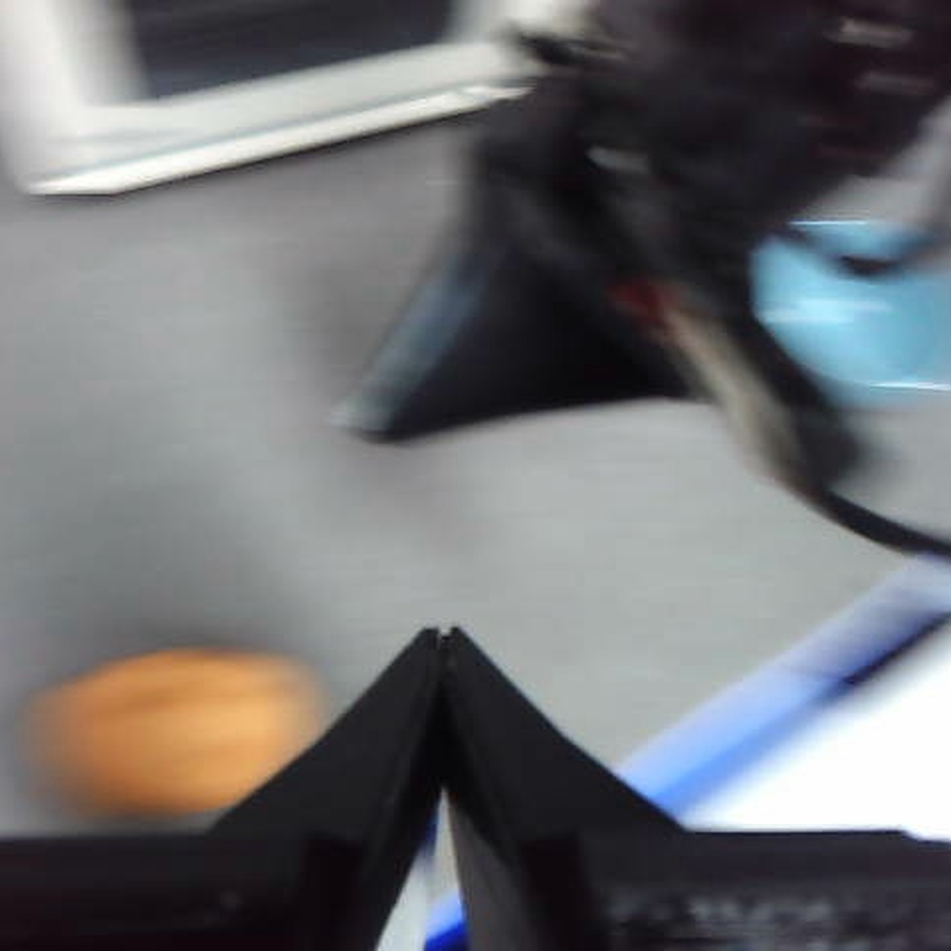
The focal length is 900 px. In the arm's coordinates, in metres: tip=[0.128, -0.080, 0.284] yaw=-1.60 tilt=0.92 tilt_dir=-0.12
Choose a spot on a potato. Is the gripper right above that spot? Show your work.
Potato: pixel (179, 732)
Spot straight below the gripper: (363, 923)
Error right in the picture ≈ -0.076 m
Error up in the picture ≈ 0.063 m
Picture right, in the arm's axes = (cos(yaw), sin(yaw)) = (cos(-1.60), sin(-1.60)) = (-0.029, -1.000)
Picture up, in the arm's axes = (-sin(yaw), cos(yaw)) = (1.000, -0.029)
Move = error right * picture right + error up * picture up = -0.076 * (-0.029, -1.000) + 0.063 * (1.000, -0.029) = (0.065, 0.074) m
New position = tip + move = (0.128, -0.080) + (0.065, 0.074) = (0.193, -0.006) m
Distance to move = sqrt(0.065^2 + 0.074^2) = 0.098 m
Lined up (within 0.02 m)? 0.098 >= 0.02, so no
